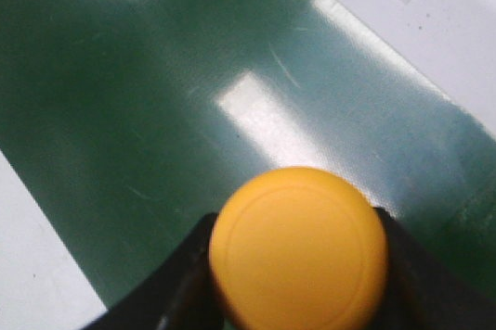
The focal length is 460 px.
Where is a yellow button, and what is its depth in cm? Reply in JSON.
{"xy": [299, 248], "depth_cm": 9.0}
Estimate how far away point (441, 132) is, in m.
0.17
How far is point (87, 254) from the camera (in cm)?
18.1
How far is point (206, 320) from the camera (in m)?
0.09
